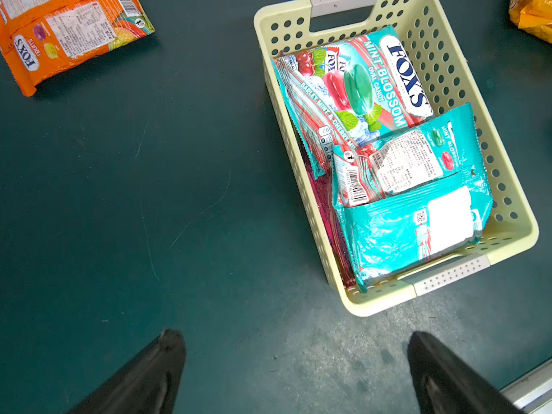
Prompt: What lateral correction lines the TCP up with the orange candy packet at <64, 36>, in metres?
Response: 0.27 m left or so.

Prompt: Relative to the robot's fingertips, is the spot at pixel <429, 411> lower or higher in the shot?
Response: In the shot, the spot at pixel <429, 411> appears lower than the robot's fingertips.

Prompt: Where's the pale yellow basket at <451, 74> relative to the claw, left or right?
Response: That's right.

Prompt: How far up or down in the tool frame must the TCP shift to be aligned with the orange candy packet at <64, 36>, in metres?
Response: It's 0.13 m up in the gripper's frame.

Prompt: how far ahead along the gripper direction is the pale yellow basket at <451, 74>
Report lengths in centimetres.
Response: Approx. 24 cm.

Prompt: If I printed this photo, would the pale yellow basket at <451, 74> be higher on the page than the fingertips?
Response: Yes.

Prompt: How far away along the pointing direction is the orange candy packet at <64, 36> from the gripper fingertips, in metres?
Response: 0.27 m or so.

